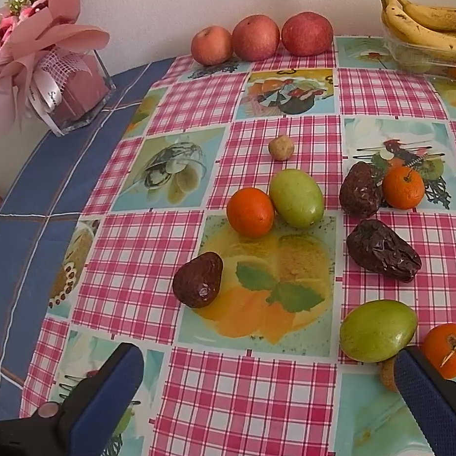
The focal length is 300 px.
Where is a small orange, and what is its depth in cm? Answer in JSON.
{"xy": [251, 211], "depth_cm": 22.3}
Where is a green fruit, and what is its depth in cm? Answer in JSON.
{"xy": [377, 328], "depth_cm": 16.4}
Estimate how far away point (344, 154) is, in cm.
27.4
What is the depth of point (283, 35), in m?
0.36
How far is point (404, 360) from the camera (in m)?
0.10
